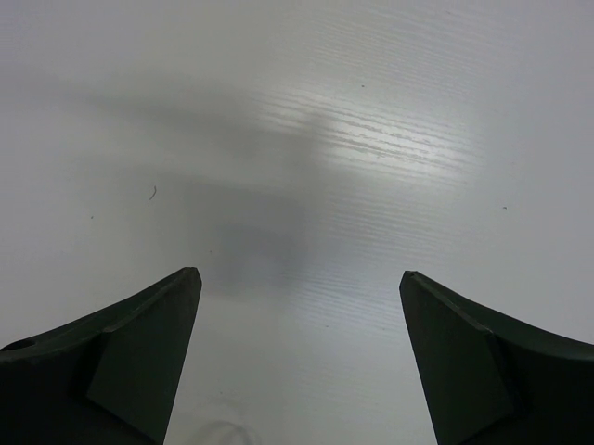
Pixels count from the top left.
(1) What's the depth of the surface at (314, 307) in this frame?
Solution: I'd say 278 millimetres.
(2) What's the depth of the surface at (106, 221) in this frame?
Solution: I'd say 263 millimetres.
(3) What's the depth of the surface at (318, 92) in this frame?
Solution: I'd say 239 millimetres.
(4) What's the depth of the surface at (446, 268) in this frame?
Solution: I'd say 268 millimetres.
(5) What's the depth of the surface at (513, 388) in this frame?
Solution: I'd say 69 millimetres.
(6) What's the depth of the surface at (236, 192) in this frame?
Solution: I'd say 256 millimetres.
